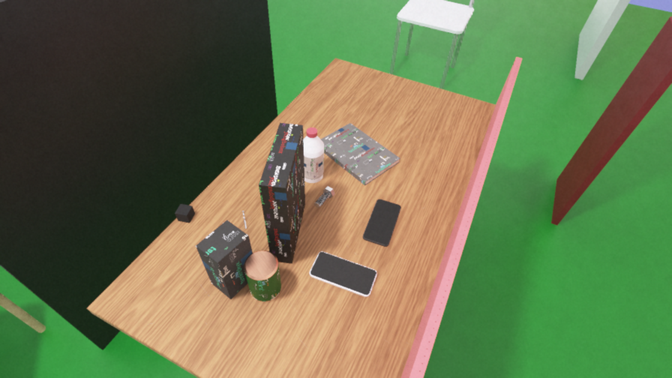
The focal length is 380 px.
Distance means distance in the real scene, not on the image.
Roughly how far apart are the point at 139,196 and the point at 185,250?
502mm

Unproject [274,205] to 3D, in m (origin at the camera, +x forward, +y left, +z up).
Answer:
(0.780, 0.126, -0.033)

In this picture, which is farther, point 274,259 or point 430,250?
point 430,250

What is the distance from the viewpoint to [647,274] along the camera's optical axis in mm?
1780

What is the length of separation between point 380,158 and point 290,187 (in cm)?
47.5

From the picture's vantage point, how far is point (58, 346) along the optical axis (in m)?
1.452

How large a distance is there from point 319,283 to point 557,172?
6.203 ft

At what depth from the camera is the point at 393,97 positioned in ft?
4.752

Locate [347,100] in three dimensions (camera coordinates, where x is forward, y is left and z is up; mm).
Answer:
(1423, -44, 332)

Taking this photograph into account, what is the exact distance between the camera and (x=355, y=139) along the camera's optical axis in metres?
1.251

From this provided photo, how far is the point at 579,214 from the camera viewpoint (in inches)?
78.96

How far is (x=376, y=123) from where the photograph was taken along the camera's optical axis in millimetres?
1340

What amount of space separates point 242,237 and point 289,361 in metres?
0.278

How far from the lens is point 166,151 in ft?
4.524

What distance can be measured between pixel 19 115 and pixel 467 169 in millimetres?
1212

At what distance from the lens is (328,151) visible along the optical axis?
3.959ft

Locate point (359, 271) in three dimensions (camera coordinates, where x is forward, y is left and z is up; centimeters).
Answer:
(93.4, -5.8, -20.3)

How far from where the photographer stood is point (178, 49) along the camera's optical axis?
1257 mm

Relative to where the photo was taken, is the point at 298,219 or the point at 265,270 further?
the point at 298,219

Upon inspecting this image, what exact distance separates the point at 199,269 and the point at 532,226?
168.7 centimetres

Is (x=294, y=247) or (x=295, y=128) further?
(x=294, y=247)
